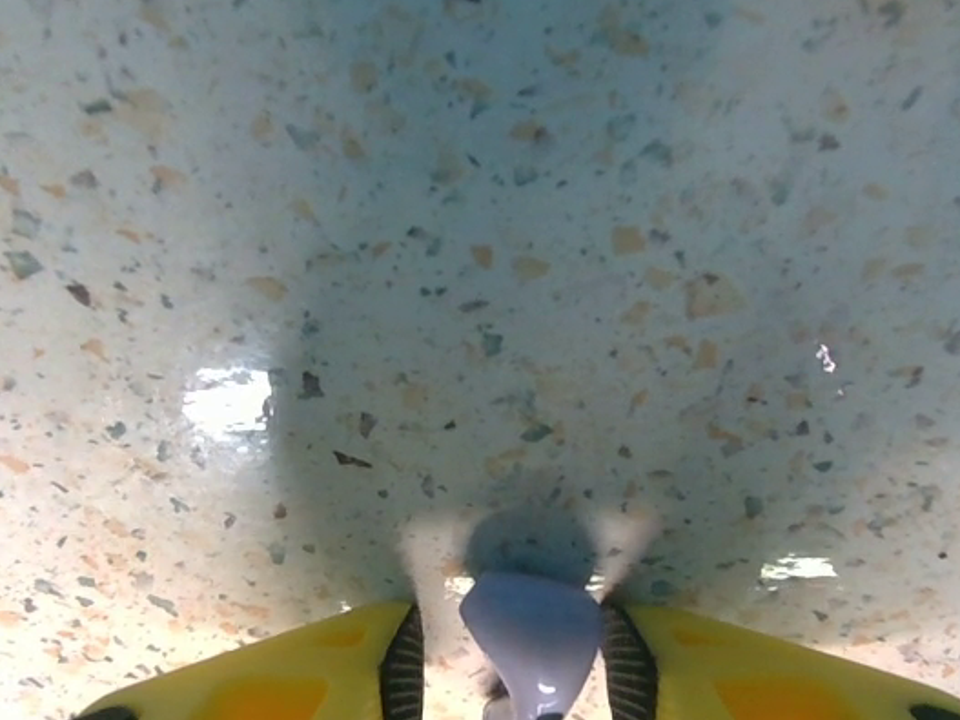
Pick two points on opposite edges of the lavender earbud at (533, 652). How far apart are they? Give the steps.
Actual size ≈ 1.3 cm
Edge pixels: (490, 661), (601, 639)
Size in the image = √((601 - 490)² + (661 - 639)²) = 113 px
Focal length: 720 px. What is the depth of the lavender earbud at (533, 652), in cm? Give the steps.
Distance = focal length · actual size / size in the image = 720 · 1.3 / 113 = 8.3 cm
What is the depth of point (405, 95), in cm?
6.0
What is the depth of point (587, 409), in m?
0.075
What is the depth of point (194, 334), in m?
0.072
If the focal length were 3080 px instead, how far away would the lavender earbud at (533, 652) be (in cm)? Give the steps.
Distance = focal length · actual size / size in the image = 3080 · 1.3 / 113 = 35.4 cm
